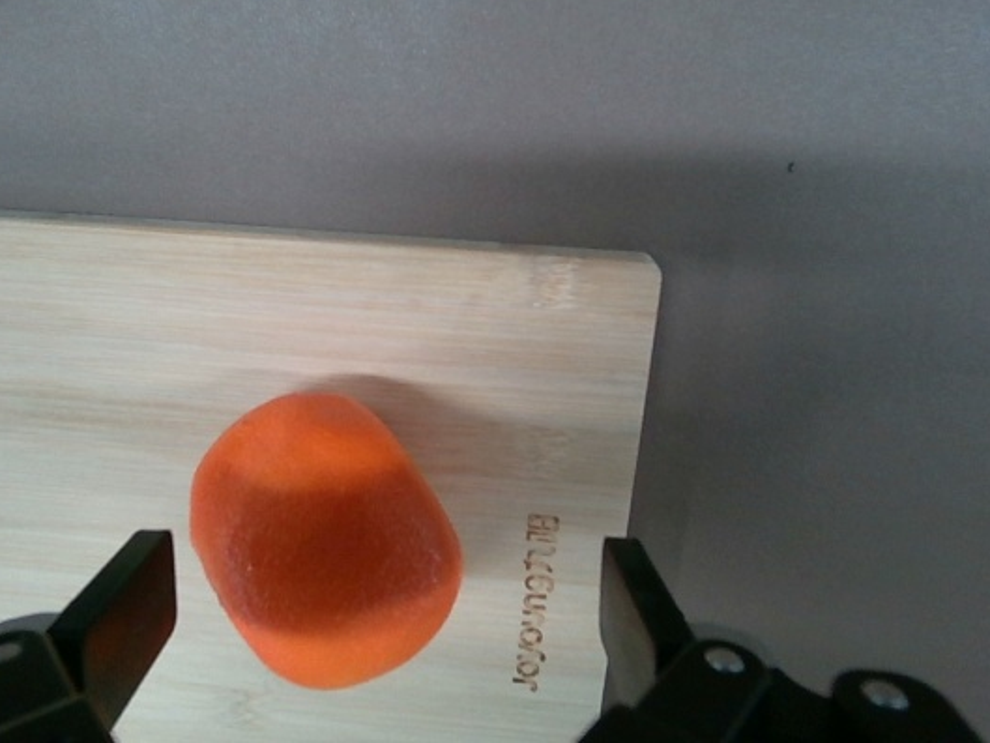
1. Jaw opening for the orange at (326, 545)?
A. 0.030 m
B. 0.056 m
B
